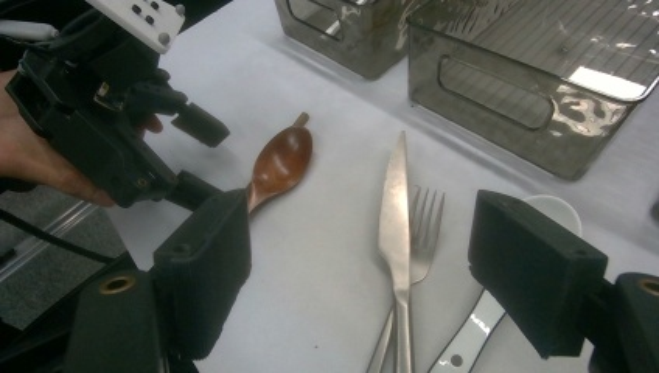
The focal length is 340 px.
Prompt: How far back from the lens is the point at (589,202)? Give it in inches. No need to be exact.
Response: About 9 in.

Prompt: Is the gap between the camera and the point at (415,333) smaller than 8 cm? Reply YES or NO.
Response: NO.

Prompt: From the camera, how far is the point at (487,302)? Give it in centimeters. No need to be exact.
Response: Around 20 cm.

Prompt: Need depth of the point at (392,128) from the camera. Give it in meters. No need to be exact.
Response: Close to 0.29 m.

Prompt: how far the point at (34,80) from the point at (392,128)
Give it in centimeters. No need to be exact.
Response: Somewhere around 24 cm.

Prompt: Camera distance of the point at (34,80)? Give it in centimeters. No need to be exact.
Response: About 17 cm.

